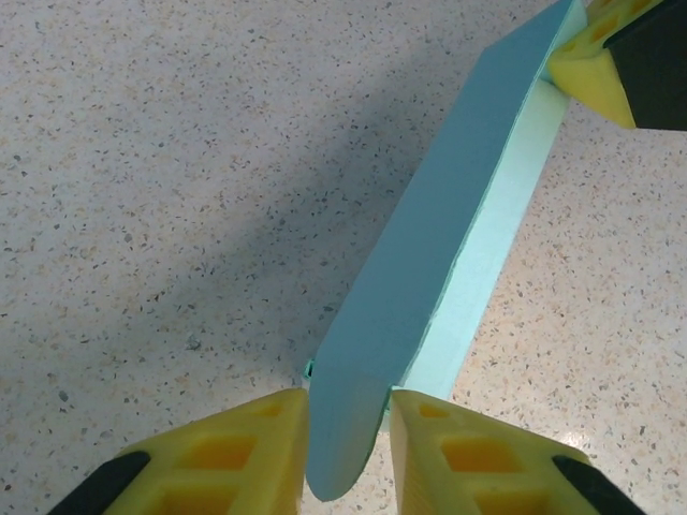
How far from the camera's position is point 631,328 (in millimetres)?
249

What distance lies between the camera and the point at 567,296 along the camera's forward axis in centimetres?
25.1

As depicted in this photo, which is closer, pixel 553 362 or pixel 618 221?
pixel 553 362

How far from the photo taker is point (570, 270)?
0.257 m

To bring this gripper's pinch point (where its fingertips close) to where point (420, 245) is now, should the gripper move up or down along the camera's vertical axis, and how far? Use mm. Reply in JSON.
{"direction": "up", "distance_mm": 38}

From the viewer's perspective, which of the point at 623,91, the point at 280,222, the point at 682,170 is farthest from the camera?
the point at 682,170

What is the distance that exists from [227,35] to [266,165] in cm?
10.9

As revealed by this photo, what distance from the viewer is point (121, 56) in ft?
0.900

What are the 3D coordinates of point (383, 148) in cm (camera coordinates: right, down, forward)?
(2.6, -7.1, 27.3)

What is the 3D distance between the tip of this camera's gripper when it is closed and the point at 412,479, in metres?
0.029

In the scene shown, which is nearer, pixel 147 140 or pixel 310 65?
pixel 147 140

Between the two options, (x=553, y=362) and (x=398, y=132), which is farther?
(x=398, y=132)

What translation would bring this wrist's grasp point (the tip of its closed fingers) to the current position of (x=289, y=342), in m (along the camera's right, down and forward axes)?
(-0.030, 0.011, 0.129)

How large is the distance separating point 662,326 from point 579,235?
0.237ft

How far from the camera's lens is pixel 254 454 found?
6.5 cm

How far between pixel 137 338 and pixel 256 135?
0.456 ft

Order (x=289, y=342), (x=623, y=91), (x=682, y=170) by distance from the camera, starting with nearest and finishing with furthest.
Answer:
(x=623, y=91) < (x=289, y=342) < (x=682, y=170)

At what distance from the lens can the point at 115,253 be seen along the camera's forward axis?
228 mm

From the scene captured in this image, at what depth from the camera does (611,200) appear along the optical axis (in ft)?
0.920

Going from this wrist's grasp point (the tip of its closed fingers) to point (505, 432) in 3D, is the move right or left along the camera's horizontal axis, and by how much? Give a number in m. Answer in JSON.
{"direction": "right", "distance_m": 0.026}

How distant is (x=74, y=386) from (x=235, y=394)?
78 millimetres

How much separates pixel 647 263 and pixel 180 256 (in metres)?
0.288

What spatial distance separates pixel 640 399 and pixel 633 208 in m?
0.126

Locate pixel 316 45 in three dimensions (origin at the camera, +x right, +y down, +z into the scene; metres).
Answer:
(-0.020, -0.151, 0.297)

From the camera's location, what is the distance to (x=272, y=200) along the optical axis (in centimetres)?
25.0

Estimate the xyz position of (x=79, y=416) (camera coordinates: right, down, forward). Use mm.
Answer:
(-126, 77, 198)

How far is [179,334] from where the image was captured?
21.7 cm
